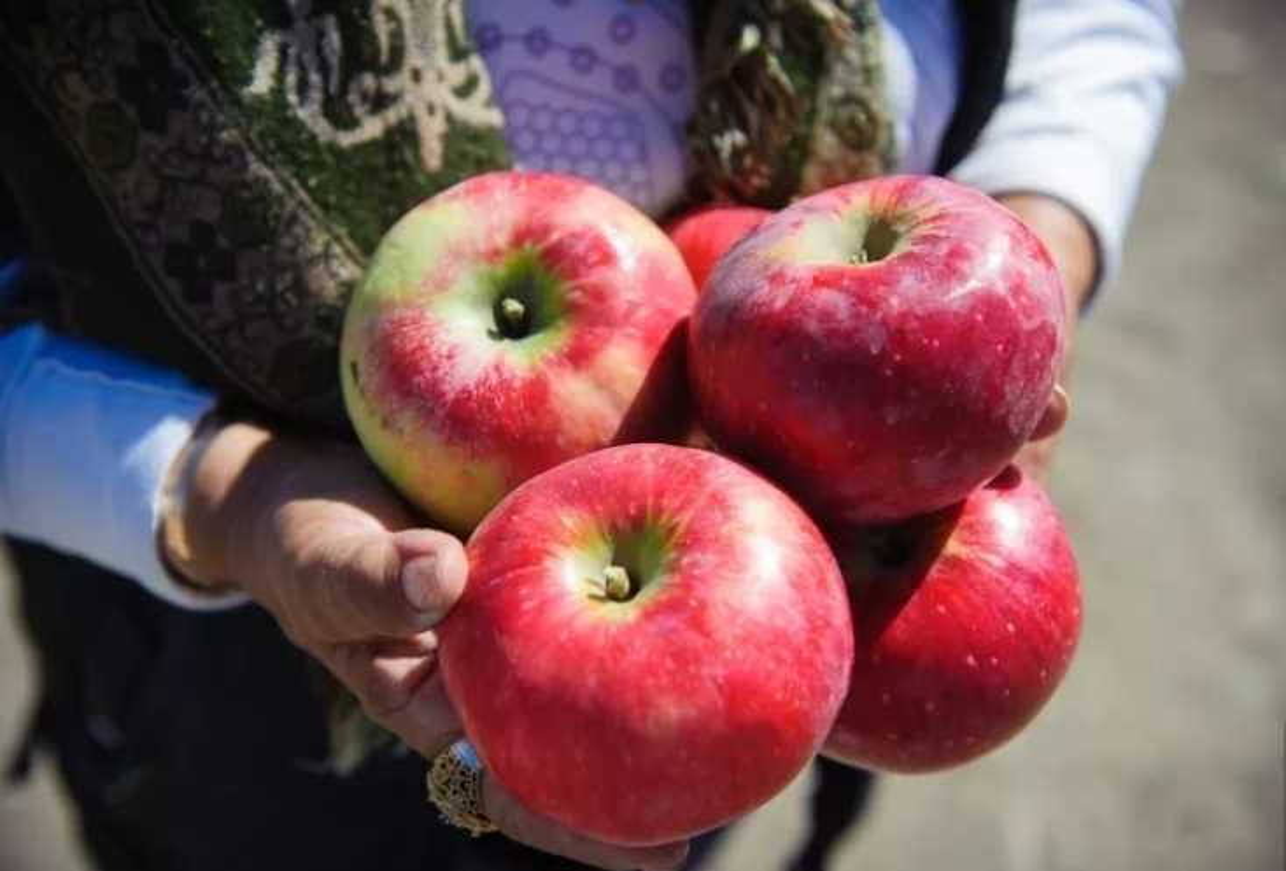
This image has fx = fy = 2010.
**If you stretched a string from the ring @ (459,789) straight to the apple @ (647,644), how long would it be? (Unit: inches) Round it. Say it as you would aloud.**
Four inches

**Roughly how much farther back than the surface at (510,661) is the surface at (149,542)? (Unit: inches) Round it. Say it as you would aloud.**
Five inches

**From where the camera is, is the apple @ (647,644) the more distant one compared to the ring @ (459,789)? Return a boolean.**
False

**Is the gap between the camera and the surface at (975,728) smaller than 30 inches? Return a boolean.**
True

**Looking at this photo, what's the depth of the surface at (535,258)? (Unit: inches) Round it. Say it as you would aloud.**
Twenty inches

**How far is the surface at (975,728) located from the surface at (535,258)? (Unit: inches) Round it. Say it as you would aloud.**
Six inches

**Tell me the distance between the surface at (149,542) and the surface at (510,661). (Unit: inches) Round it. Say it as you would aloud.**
Seven inches

